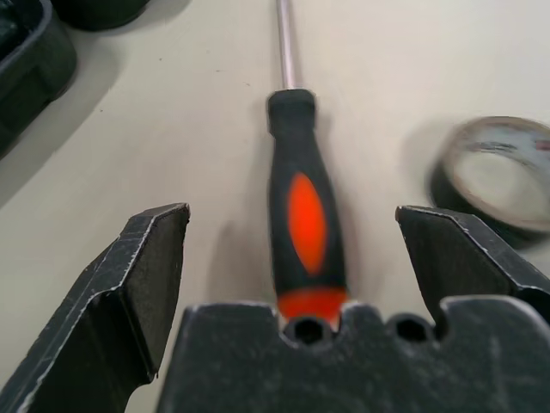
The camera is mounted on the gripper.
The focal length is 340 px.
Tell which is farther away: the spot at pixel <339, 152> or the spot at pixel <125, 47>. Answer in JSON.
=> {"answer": "spot at pixel <125, 47>"}
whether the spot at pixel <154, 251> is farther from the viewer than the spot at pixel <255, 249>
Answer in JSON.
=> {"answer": false}
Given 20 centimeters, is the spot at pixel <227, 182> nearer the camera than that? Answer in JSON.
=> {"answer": true}
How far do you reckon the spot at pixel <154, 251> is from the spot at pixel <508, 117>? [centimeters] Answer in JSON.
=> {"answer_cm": 14.1}
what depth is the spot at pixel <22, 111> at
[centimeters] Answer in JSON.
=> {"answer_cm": 14.9}
